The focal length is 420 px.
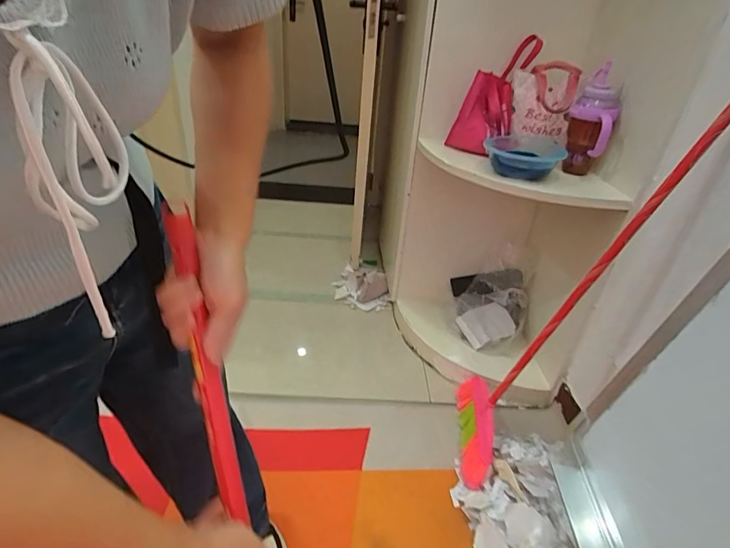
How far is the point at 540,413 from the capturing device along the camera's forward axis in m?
1.286

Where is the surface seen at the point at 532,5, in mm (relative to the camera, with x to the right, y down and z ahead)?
(472, -756, 1191)

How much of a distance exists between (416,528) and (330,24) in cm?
158.0

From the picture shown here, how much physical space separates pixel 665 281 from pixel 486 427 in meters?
0.572

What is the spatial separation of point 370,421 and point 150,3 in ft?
4.258

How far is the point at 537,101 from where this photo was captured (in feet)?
3.779

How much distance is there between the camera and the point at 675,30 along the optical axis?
34.87 inches

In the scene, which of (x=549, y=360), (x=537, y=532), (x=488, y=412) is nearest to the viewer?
(x=537, y=532)

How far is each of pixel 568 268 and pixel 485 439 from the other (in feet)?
1.917

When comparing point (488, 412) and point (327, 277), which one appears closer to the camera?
point (488, 412)

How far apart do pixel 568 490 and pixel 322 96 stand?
1.569 m

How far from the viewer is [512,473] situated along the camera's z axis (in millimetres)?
1047

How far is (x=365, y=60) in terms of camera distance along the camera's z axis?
1484 mm

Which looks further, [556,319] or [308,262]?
[308,262]

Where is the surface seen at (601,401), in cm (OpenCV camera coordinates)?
(27.6, 14.8, 49.4)

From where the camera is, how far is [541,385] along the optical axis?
132.5cm

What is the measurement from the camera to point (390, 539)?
0.954 metres

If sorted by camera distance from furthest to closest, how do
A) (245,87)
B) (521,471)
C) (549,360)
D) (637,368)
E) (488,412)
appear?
(549,360) → (488,412) → (521,471) → (637,368) → (245,87)

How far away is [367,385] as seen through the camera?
1.494 metres

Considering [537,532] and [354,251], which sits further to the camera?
[354,251]

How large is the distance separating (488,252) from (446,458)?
0.714 meters

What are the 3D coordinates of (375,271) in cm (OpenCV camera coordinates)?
(4.8, -1.1, 189.9)

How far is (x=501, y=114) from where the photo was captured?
1171 mm
